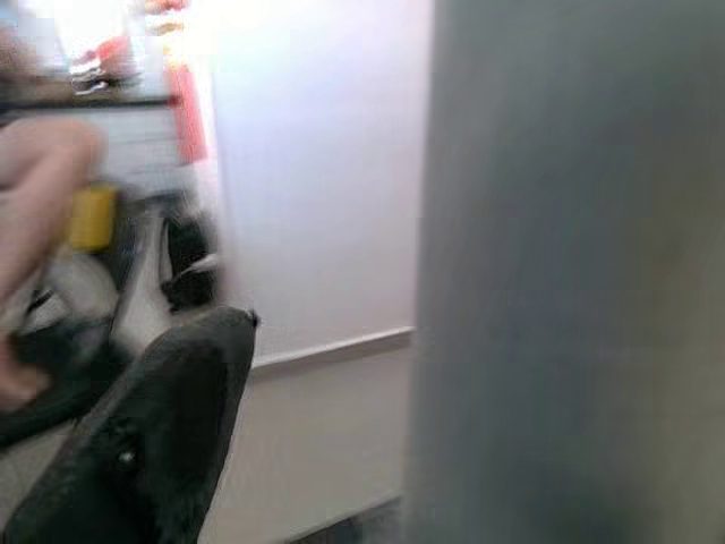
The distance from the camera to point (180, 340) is 8 cm.
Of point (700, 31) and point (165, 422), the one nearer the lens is point (165, 422).
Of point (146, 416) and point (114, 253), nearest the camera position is point (146, 416).
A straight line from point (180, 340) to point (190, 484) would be 2 cm long.
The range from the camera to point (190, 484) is 7 cm.
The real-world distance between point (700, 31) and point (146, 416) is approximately 15 cm.
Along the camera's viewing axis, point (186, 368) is 7 cm out.
